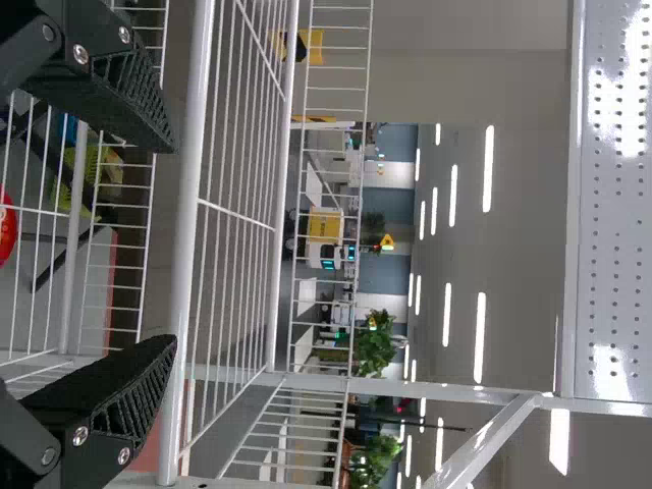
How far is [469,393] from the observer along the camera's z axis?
467 mm

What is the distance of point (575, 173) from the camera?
1.551ft

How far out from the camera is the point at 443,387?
473 mm

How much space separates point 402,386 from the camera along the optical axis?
1.566 feet

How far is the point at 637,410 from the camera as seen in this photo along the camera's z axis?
1.464 ft

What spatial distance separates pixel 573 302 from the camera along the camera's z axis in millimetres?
467
